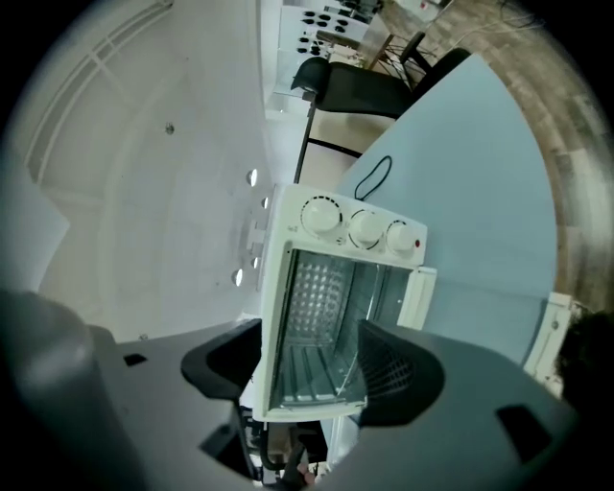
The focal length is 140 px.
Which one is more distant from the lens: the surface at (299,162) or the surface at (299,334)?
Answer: surface at (299,162)
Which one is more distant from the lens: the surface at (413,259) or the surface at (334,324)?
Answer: surface at (334,324)
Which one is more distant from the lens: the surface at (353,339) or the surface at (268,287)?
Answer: surface at (353,339)
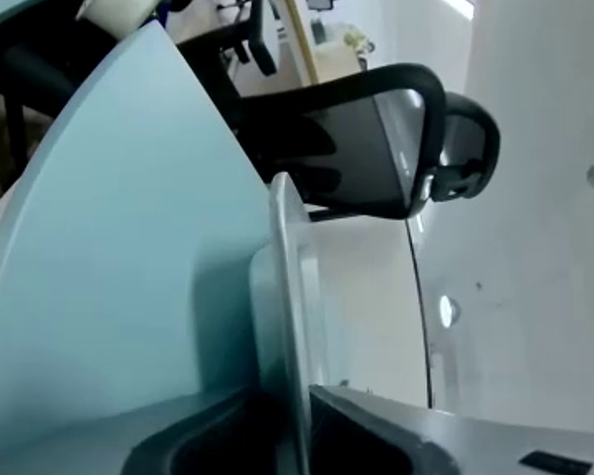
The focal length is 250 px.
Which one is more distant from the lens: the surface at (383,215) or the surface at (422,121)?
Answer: surface at (383,215)
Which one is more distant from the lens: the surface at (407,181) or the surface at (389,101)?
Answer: surface at (407,181)
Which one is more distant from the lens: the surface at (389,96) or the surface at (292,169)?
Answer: surface at (292,169)
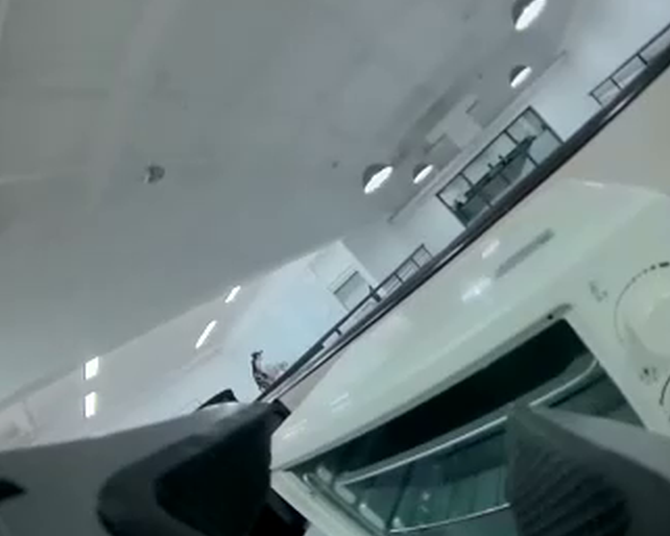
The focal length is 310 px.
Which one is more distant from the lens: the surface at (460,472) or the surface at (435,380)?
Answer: surface at (460,472)
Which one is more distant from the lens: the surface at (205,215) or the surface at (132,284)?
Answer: surface at (205,215)
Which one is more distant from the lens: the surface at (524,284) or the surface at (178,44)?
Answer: surface at (178,44)
